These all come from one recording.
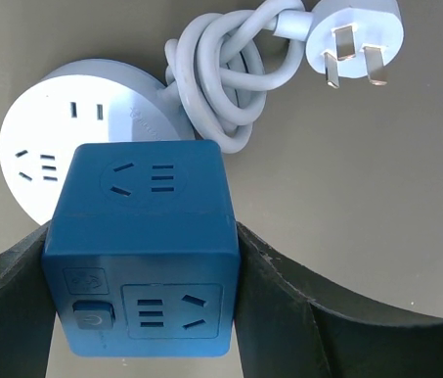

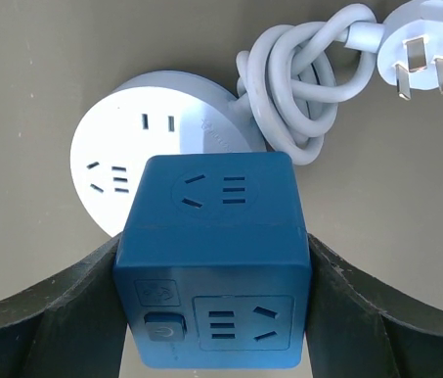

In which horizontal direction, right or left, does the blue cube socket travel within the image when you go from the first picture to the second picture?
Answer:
Right.
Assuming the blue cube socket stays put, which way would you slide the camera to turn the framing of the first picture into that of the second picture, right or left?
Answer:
Left.
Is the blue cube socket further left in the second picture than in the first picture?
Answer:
No.
